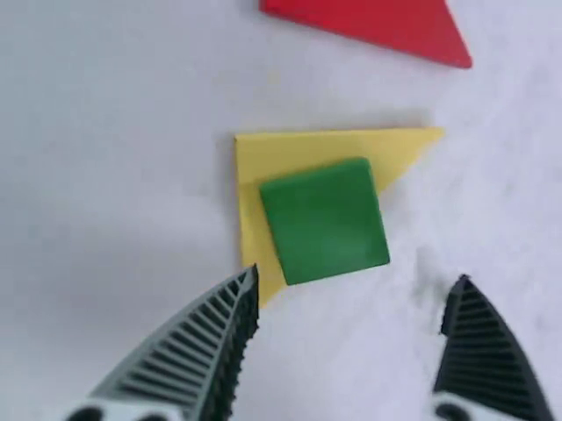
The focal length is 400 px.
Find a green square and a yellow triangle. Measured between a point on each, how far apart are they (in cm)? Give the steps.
Green square: at (324, 218), depth ≈ 13.8 cm
Yellow triangle: at (290, 153), depth ≈ 13.5 cm
Gap across the image ≈ 2.6 cm
Depth gap = 13.8 − 13.5 = 0.3 cm
Total distance = √(gap across the image² + depth gap²) = √(2.6² + 0.3²) = 2.6 cm
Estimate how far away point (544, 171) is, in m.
0.135
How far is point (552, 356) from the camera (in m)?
0.154
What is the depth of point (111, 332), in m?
0.162
